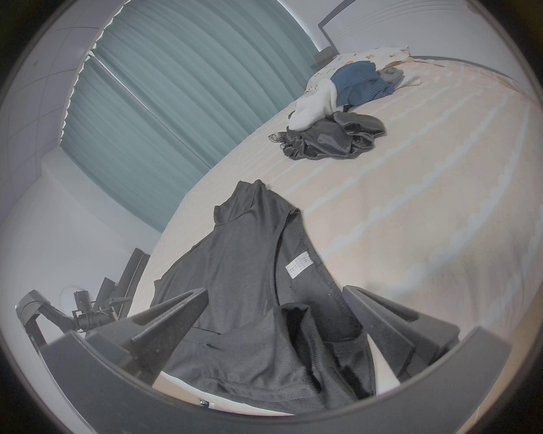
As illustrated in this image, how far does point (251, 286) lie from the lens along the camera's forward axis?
0.648 feet

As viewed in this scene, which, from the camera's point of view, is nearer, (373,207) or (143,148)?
(373,207)

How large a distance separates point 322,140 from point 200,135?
1560 millimetres

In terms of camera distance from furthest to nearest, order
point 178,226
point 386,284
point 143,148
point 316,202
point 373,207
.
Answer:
point 143,148 → point 178,226 → point 316,202 → point 373,207 → point 386,284

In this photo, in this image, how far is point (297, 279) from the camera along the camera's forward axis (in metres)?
0.162

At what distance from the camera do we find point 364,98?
1.038 ft

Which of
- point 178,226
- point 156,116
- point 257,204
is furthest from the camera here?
point 156,116

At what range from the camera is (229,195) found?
1.624 ft

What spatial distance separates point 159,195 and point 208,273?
7.074 ft

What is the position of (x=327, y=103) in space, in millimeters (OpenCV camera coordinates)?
(142, -282, 297)

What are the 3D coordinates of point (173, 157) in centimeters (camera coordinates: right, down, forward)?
(-114.5, -69.8, 147.1)

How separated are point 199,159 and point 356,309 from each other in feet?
6.072

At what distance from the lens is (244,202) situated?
1.168 ft

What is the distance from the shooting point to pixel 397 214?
13.1 cm

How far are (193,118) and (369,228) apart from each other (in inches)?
68.40

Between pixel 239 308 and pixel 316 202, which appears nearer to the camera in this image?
pixel 239 308

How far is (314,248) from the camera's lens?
0.179 meters

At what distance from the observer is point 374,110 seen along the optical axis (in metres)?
0.272

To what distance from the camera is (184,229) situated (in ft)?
2.072

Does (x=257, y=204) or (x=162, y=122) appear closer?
(x=257, y=204)

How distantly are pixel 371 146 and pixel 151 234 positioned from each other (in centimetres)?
298.0

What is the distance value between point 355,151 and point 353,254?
181mm

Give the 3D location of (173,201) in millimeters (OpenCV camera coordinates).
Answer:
(-1421, -221, 1897)
